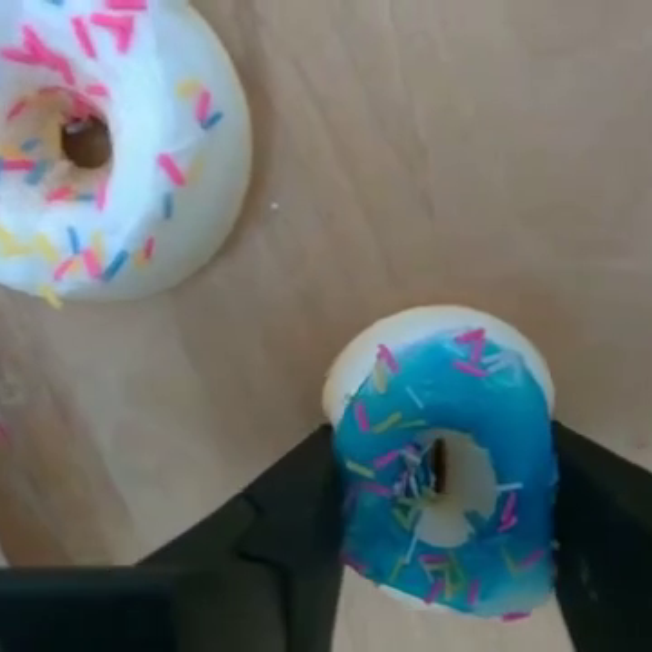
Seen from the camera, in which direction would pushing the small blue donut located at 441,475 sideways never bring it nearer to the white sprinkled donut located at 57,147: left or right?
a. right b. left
a

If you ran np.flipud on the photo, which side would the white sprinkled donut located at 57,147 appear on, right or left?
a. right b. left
b

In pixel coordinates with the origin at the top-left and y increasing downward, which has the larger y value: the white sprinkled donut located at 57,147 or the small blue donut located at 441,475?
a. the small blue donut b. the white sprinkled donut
a

